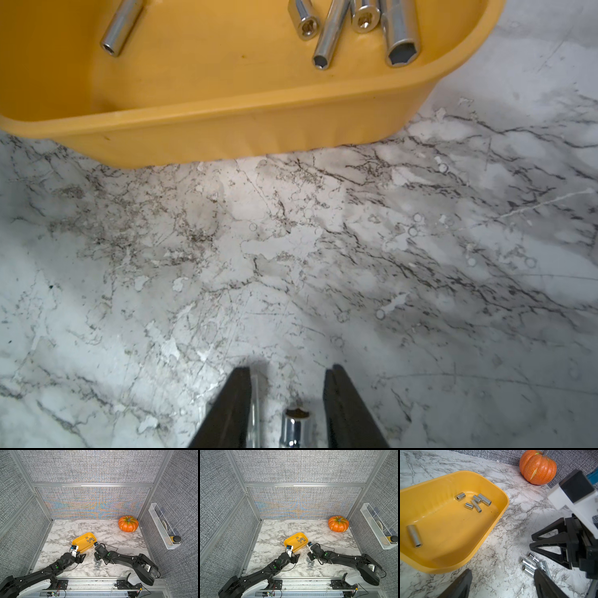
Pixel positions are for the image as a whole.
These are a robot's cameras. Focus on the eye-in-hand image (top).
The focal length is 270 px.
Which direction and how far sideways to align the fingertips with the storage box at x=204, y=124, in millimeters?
I'd say 39 mm to the left.

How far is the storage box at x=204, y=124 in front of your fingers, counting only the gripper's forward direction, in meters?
Close to 0.066 m.

